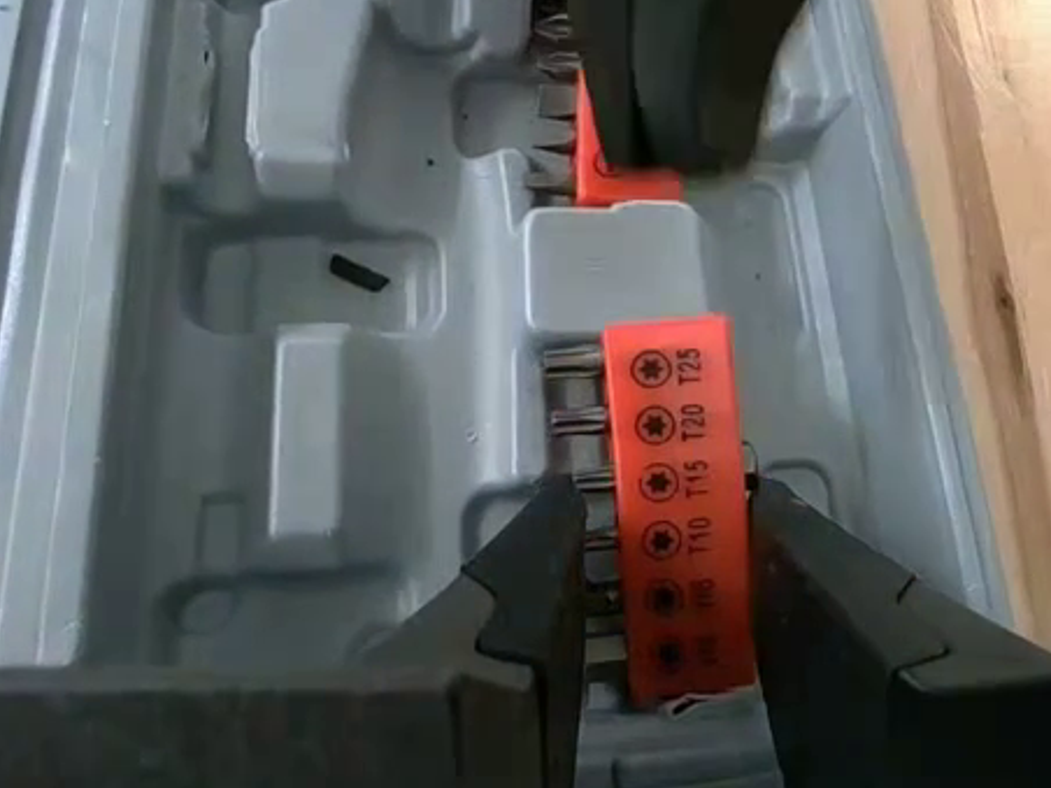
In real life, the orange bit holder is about 5 centimetres long.
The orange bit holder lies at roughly 9 centimetres from the camera.
